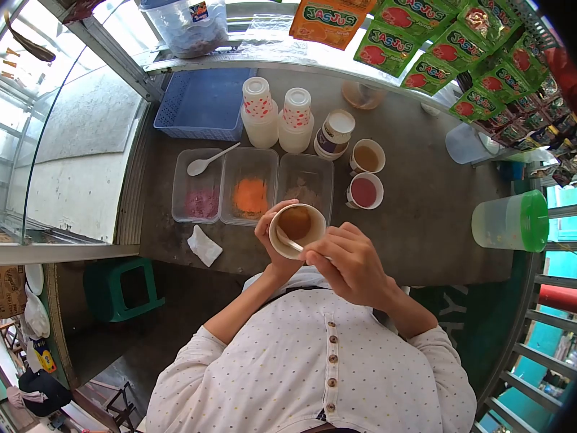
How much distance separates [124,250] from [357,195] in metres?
0.54

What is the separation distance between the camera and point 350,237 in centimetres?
23.2

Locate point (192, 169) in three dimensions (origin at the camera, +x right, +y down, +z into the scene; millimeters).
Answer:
(-226, -114, 486)

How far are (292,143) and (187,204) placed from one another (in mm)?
281

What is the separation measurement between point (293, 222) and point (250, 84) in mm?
244

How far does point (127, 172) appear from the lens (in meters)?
0.40

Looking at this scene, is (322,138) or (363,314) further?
(322,138)

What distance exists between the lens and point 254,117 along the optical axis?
0.38m

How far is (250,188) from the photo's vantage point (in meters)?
0.50

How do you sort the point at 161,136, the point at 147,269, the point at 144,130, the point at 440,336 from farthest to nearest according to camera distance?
the point at 147,269 > the point at 161,136 > the point at 144,130 > the point at 440,336

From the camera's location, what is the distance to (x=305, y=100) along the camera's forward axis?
1.096 ft

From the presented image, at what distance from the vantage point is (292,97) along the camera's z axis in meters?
0.33

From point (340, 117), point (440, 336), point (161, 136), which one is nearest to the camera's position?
point (440, 336)

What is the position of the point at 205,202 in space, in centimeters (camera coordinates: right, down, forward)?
(-19.1, -3.3, 48.8)

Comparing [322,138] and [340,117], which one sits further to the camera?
[322,138]

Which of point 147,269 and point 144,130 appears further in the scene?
point 147,269

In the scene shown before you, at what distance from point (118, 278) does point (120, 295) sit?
0.09 metres

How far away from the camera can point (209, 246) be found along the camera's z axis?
1.569 ft

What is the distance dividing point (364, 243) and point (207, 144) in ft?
1.50

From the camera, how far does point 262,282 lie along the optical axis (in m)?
0.36

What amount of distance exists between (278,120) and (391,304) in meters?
0.37

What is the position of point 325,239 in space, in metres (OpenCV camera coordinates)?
(0.037, 0.023, 0.223)

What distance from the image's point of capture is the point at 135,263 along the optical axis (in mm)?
993
